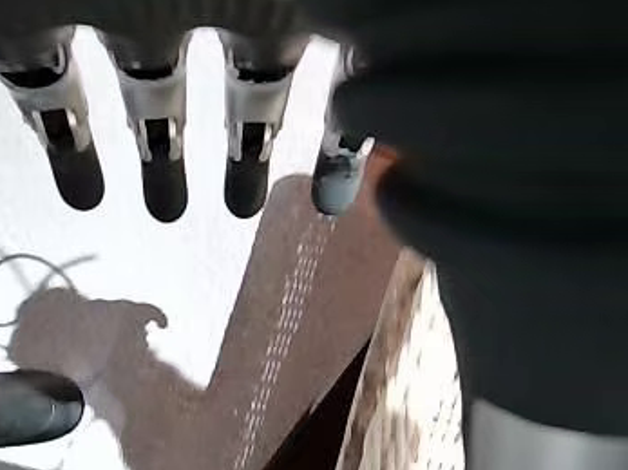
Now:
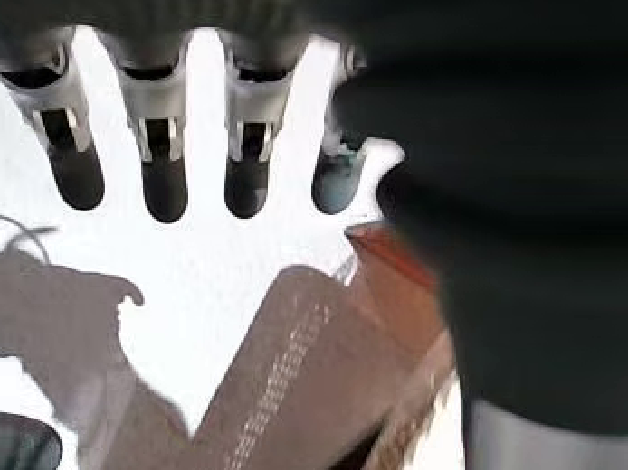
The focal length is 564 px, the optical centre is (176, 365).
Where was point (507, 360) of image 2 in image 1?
on the gripper
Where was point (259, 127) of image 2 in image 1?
on the gripper
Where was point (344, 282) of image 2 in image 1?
hidden
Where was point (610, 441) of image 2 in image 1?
on the gripper
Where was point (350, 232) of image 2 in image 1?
hidden
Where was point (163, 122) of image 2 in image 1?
on the gripper
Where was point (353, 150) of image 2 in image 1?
on the gripper
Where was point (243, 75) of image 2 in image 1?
on the gripper
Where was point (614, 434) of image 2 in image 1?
on the gripper
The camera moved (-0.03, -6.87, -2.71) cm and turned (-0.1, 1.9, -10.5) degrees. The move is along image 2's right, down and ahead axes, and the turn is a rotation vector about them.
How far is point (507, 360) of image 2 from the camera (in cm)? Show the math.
Match in image 1: it moves with the camera, so can't triangulate
Depth ~ 6.7 cm
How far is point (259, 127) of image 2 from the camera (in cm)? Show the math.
Match in image 1: it moves with the camera, so can't triangulate
Depth ~ 15.9 cm
